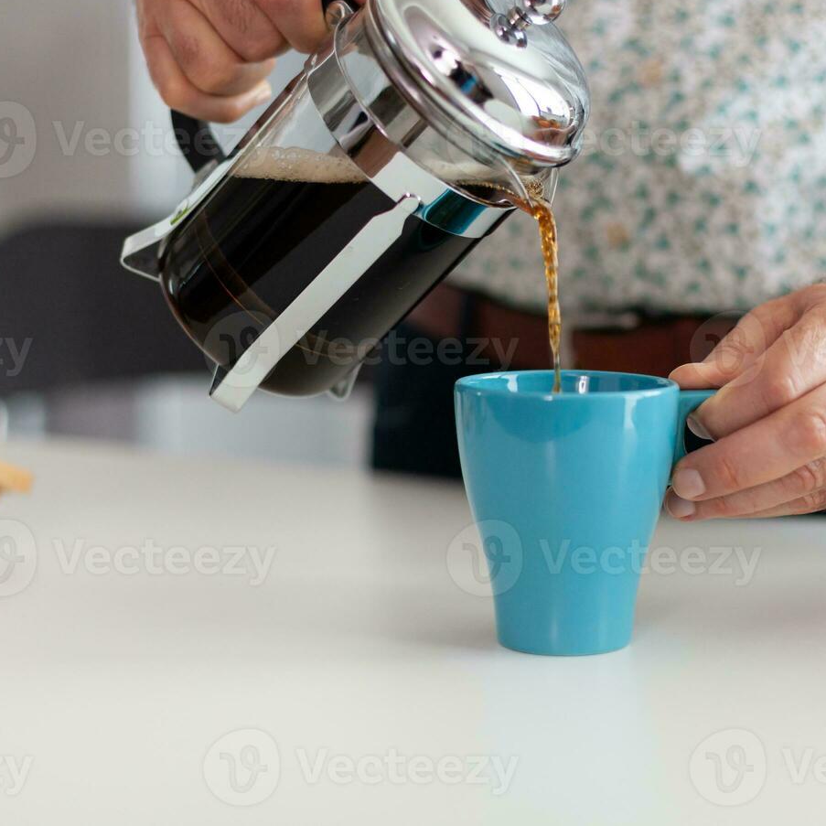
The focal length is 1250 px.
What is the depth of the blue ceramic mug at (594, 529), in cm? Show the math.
Edges: (582, 370), (582, 656)
True size ≈ 12.4 cm
Apparent size = 656 − 370 = 286 px
Distance from the camera = focal length × true size ÷ apparent size = 1250 × 12.4 ÷ 286 = 54.2 cm
